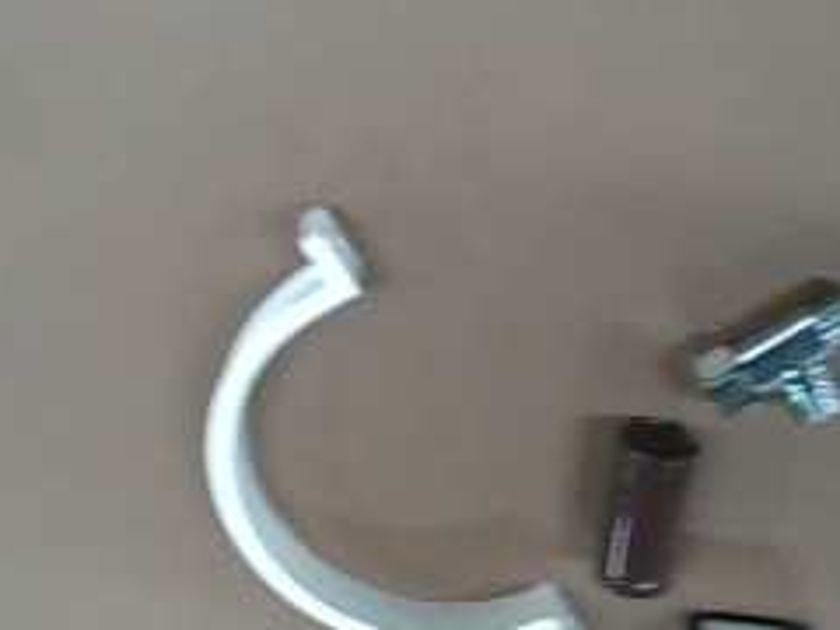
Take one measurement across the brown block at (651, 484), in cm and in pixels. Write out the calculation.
Actual span ≈ 6.8 cm
Edge pixels: (635, 598), (661, 418)
Span in the image = √((661 − 635)² + (598 − 418)²) = 182 px
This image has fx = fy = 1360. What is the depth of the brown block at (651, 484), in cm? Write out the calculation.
Distance from the camera = focal length × actual span ÷ span in the image = 1360 × 6.8 ÷ 182 = 50.8 cm
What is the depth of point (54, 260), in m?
0.482
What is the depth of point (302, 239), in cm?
44.8
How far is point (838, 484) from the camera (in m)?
0.503
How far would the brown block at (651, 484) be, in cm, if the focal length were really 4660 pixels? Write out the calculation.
Distance from the camera = focal length × actual span ÷ span in the image = 4660 × 6.8 ÷ 182 = 174.1 cm
